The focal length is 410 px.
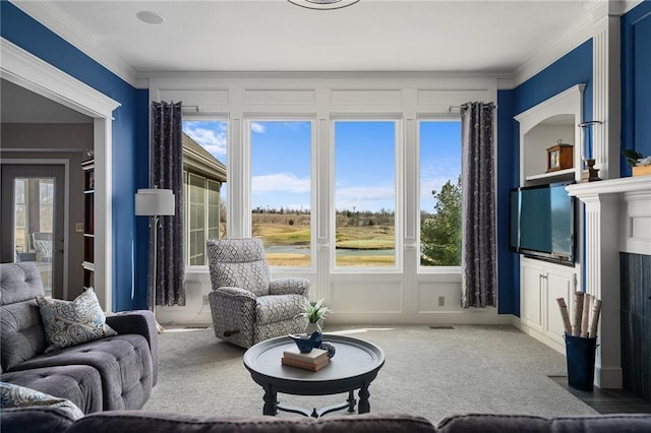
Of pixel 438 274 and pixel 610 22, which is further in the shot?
pixel 438 274

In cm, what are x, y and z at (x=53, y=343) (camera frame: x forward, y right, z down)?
(249, -164, 77)

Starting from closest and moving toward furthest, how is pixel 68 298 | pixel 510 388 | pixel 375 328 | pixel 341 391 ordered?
pixel 341 391
pixel 510 388
pixel 375 328
pixel 68 298

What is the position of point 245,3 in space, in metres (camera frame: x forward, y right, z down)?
(3.29, -0.64, -1.70)

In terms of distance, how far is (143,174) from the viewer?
195 inches

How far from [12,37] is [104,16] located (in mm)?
789

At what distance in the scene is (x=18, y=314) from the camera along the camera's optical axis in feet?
7.97

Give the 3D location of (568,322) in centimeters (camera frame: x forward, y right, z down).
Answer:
(321, 189, 83)

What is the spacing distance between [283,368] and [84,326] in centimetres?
132

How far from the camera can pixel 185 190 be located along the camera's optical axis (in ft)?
16.7

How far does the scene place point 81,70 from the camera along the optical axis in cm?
385

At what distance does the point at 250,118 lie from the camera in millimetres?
5012

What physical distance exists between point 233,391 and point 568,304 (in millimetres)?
3111

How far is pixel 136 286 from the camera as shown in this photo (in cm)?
493

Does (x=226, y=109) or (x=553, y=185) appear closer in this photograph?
(x=553, y=185)

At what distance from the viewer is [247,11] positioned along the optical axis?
3426 millimetres

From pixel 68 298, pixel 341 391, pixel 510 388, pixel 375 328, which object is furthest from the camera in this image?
pixel 68 298

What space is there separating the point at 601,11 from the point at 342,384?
3435 mm

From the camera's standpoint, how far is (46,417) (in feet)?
2.78

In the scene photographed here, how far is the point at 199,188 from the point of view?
17.0 ft

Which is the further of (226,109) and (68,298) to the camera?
(68,298)

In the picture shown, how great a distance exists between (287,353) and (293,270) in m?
2.64

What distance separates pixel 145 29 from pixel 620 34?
399cm
